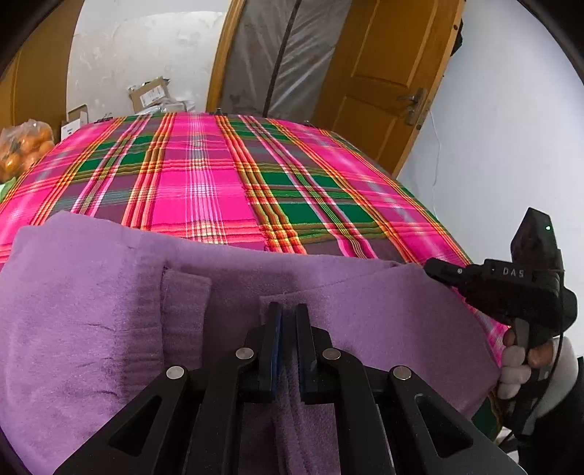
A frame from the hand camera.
Tell me whether point (415, 295) is closer to the camera than point (259, 195). Reply YES or NO.
Answer: YES
I need to know: is point (399, 246) nearer the camera than point (415, 187) is? Reply YES or NO.
Answer: YES
the depth at point (426, 99)?
Answer: about 63.7 centimetres
Can you tell how far point (435, 206) is from the camera?
Answer: about 88.0 centimetres
